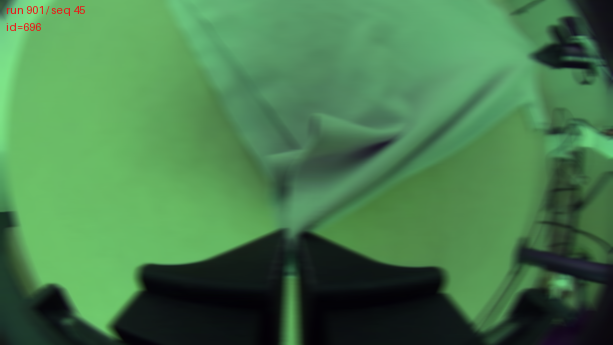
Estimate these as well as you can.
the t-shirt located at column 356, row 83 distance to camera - 139 mm
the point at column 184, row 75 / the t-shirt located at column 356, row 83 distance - 119 mm
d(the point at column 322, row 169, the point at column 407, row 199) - 72 mm
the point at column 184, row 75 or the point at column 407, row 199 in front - the point at column 184, row 75
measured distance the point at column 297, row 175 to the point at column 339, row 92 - 63 mm
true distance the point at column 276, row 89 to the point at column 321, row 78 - 31 mm
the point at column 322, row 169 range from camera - 138 mm
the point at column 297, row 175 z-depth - 135 mm
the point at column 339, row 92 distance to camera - 138 mm
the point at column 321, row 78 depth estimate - 137 mm
